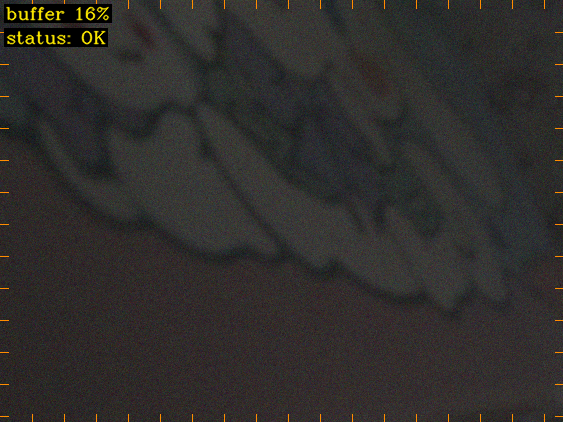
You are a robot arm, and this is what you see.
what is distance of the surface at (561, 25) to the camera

roughly 0.65 m

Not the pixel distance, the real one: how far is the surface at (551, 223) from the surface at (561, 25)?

roughly 0.16 m

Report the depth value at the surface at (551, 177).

roughly 0.63 m

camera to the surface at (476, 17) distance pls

roughly 0.69 m

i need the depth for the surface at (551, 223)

roughly 0.62 m

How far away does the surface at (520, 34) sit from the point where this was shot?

roughly 0.67 m

